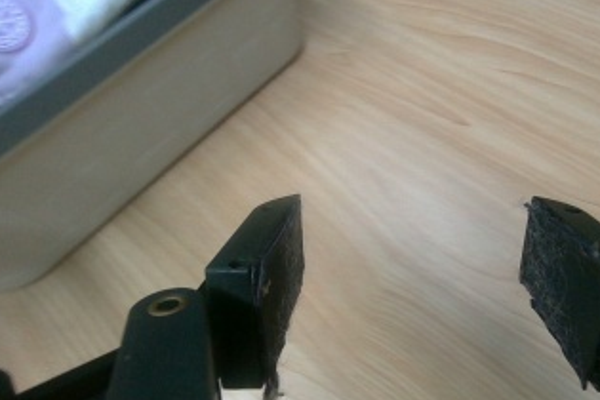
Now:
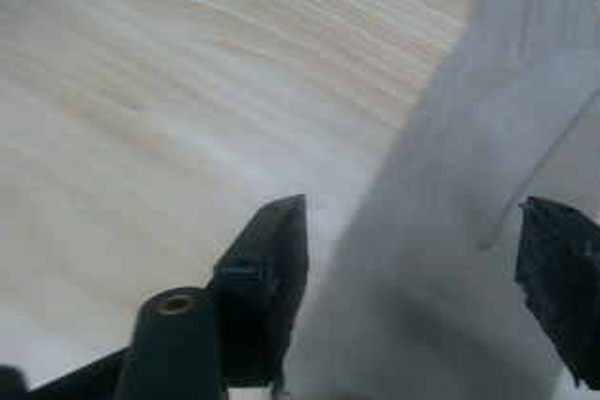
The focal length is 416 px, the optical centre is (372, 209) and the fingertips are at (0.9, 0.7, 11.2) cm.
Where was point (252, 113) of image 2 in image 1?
[559, 132]
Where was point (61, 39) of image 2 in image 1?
[391, 68]
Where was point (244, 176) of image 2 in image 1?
[563, 183]
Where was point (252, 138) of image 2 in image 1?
[563, 153]
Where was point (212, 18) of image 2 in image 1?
[509, 53]
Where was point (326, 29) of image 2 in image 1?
out of view
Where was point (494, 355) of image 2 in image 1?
out of view
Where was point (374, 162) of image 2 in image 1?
out of view
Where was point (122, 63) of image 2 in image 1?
[442, 89]
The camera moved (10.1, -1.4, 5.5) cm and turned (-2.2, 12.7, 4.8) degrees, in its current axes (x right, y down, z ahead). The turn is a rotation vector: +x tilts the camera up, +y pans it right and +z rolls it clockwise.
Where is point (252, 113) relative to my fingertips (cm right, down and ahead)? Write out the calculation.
Match in image 1: (559, 132)
Lens distortion: small
Corrected for the turn = (559, 132) rotated by (2.2, -12.7, -4.8) degrees = (451, 110)
Parallax in x = 451 − 252 = 199 px
Pixels from centre = 451 − 372 = 79 px
Depth = (focal length × move right − pixels from centre × move ahead) ÷ parallax = (416 × 10.1 − 79 × 5.5) ÷ 199 = (4201.6 − 434.5) ÷ 199 = 3767.1 ÷ 199 = 18.9 cm
Right of the camera = (x − centre x) × depth ÷ focal length = (252 − 372) × 18.9 ÷ 416 = -5.5 cm
Down from the camera = (y − centre y) × depth ÷ focal length = (113 − 209) × 18.9 ÷ 416 = -4.4 cm
From the fingertips = (right, down, depth) − fingertips = (-5.5, -4.4, 18.9) − (0.9, 0.7, 11.2) = (-6.4, -5.1, 7.7) cm
Between the fingers? no
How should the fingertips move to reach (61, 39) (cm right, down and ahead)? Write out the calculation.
Match in image 1: (391, 68)
Lens distortion: small
Corrected for the turn = (391, 68) rotated by (2.2, -12.7, -4.8) degrees = (285, 50)
Parallax in x = 285 − 61 = 224 px
Pixels from centre = 285 − 372 = -87 px
Depth = (focal length × move right − pixels from centre × move ahead) ÷ parallax = (416 × 10.1 − (-87) × 5.5) ÷ 224 = (4201.6 − (-478.5)) ÷ 224 = 4680.1 ÷ 224 = 20.9 cm
Right of the camera ≈ -15.8 cm
Down from the camera ≈ -8.7 cm
From the fingertips = (right, down, depth) − fingertips = (-15.8, -8.7, 20.9) − (0.9, 0.7, 11.2) = (-16.7, -9.4, 9.7) cm
Between the fingers? no
